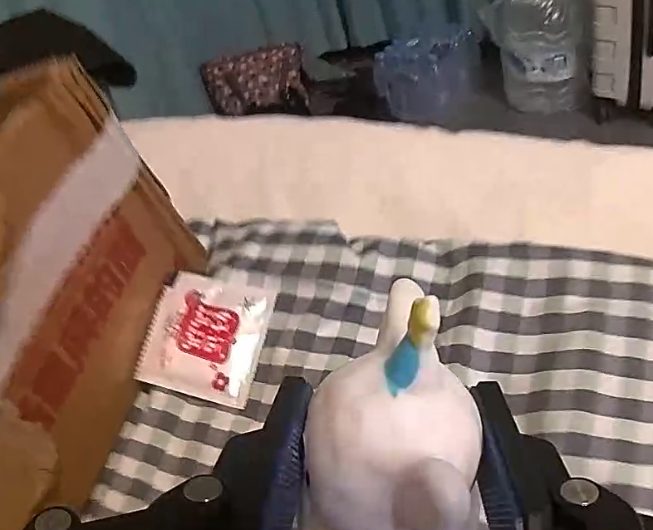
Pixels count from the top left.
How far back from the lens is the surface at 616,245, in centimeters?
23.2
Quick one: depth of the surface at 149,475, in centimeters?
22.4
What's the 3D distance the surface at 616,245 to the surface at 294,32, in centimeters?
195.4
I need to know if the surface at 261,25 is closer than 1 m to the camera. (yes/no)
No
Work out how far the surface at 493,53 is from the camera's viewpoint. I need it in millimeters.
1611
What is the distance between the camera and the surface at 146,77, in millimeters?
1446
